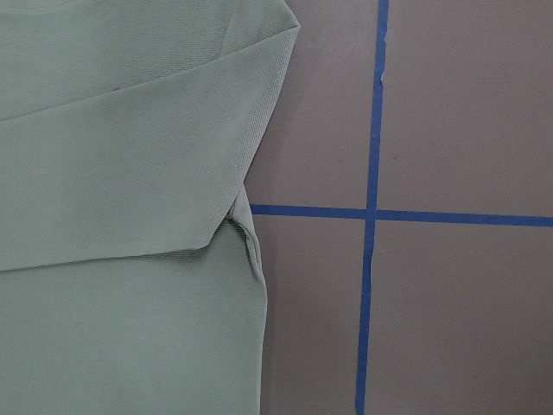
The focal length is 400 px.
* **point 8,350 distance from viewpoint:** 395 mm
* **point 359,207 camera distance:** 398 mm
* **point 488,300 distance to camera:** 402 mm
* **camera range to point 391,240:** 399 mm
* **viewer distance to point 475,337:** 402 mm
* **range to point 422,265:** 400 mm
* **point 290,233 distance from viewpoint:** 400 mm
